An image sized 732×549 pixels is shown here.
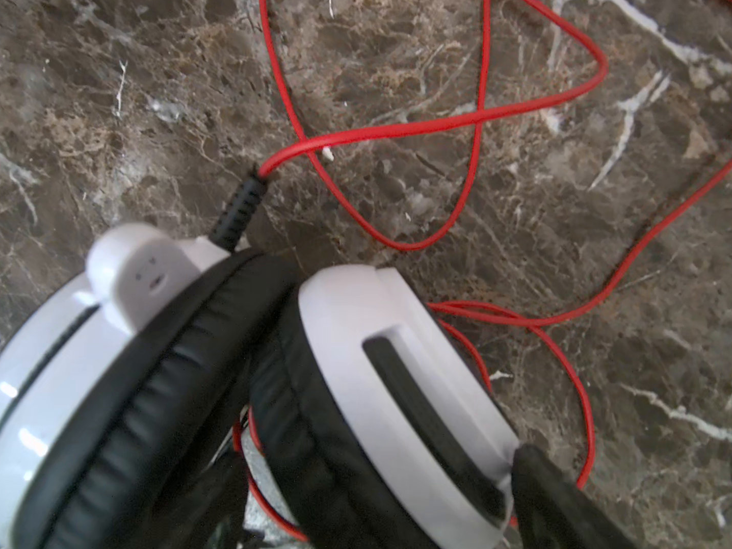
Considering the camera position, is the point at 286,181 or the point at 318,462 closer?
the point at 318,462

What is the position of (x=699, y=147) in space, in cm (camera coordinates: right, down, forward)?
(17.7, -6.3, 17.4)

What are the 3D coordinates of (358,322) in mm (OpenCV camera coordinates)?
(-2, 12, 89)

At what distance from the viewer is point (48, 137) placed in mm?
171

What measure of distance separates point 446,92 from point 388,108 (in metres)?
0.031

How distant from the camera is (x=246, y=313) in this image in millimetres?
86

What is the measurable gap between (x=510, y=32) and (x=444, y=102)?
0.159 ft

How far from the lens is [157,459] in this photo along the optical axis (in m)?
0.076

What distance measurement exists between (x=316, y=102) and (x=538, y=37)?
11.9 cm

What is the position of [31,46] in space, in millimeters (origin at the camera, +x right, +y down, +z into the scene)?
(-160, -103, 170)

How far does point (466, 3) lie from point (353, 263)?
0.137m

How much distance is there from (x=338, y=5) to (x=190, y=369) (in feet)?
0.574

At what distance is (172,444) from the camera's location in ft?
0.252

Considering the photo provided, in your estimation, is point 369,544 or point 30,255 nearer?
point 369,544

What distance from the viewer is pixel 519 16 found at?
0.172 m

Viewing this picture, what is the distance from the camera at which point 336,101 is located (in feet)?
0.563

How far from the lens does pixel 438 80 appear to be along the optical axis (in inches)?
6.77

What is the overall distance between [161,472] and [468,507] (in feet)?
0.225

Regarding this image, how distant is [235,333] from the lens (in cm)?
8.3

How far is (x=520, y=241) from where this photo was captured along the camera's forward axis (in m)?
0.174

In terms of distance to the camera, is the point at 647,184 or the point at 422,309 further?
the point at 647,184
